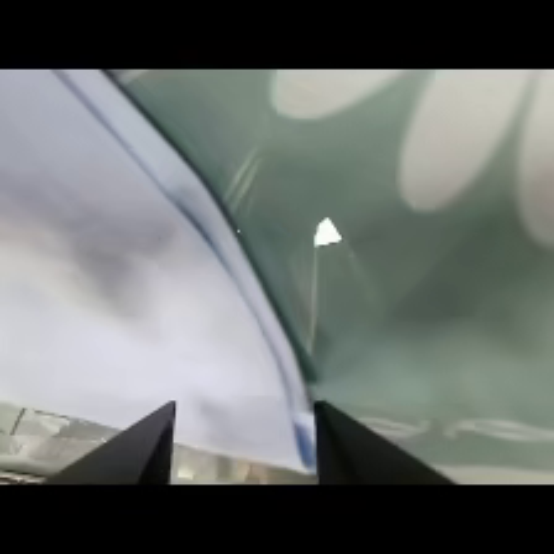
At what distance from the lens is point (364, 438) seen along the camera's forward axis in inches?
6.29

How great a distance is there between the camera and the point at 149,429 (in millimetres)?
166

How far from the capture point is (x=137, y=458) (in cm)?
14.6

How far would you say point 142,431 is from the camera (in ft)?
0.538

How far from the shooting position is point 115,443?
15.4 centimetres
